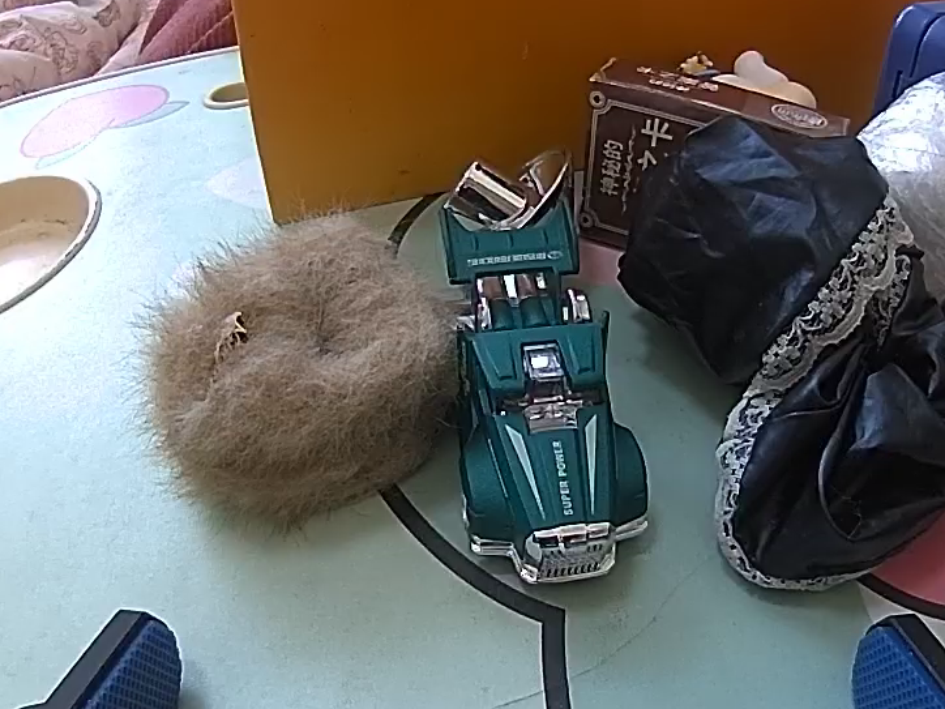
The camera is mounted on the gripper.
Taking x to grow rightward, would the offset dx = x_object - x_centre for the brown fur scrunchie be negative or positive?
=> Negative
If this photo were flipped left-to-right, on which side would the brown fur scrunchie appear, left or right?
=> Right
